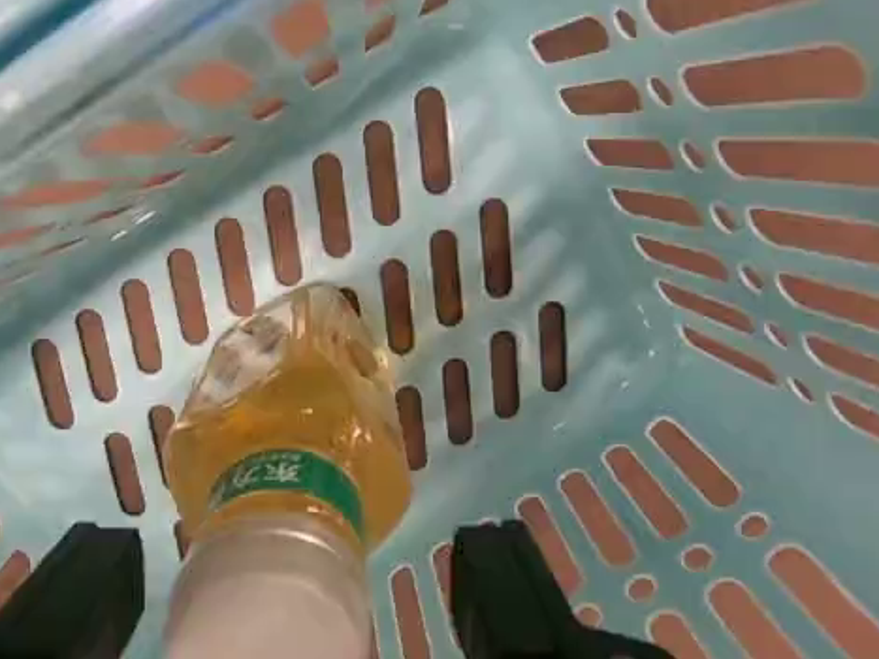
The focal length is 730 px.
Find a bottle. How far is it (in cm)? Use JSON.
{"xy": [287, 450], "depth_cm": 17.6}
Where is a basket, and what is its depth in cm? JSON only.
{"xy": [595, 112], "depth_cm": 22.5}
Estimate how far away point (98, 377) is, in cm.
28.7
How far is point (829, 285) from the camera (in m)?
0.17
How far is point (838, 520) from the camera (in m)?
0.20
